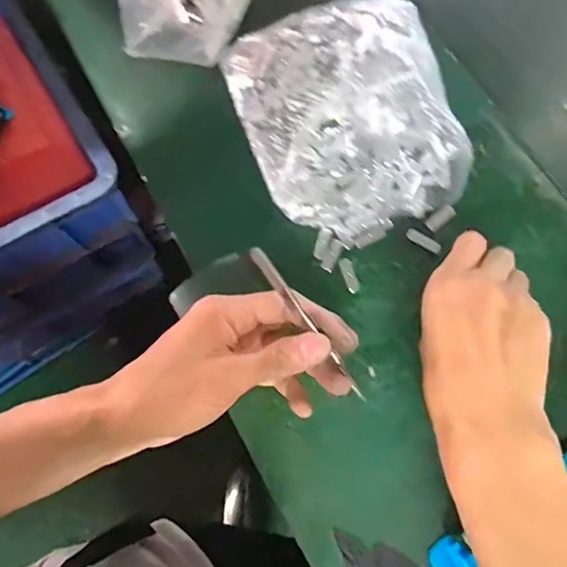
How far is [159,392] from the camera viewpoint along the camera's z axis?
10.66 inches

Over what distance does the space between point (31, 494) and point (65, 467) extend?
31mm

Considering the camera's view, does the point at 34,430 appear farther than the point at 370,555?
No

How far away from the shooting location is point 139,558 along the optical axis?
400mm

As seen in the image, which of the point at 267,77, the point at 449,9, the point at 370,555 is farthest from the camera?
the point at 449,9

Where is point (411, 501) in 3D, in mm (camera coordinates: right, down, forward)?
(86, 145, 323)

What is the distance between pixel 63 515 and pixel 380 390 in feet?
1.097

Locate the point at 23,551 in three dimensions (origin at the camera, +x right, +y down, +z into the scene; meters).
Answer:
(-0.234, 0.242, 0.457)

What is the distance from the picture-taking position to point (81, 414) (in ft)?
0.899

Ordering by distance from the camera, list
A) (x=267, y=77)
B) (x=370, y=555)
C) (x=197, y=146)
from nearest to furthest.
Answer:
1. (x=370, y=555)
2. (x=267, y=77)
3. (x=197, y=146)

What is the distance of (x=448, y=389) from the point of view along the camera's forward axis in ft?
0.844

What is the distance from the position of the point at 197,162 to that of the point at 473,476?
0.365 metres

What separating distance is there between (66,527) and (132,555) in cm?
10.8

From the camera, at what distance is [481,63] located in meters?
1.188

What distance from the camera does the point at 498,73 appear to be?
117.6 cm

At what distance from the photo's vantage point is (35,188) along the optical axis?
0.642m

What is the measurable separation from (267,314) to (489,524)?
157mm

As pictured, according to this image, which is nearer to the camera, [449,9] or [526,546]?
[526,546]

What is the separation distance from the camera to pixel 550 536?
212mm

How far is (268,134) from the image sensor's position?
1.310 feet

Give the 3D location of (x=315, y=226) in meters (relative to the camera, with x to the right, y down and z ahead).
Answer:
(0.025, -0.044, 0.380)
